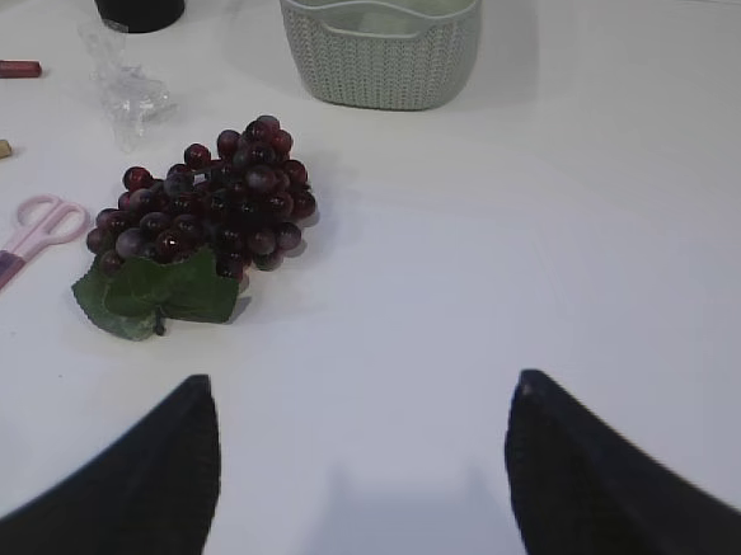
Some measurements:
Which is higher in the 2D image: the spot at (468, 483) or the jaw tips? The jaw tips
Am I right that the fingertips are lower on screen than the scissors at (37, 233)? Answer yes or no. Yes
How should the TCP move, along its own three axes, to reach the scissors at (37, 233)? Left by 21.5cm / down by 8.8cm / forward by 30.5cm
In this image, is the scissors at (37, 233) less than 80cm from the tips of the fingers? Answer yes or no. Yes
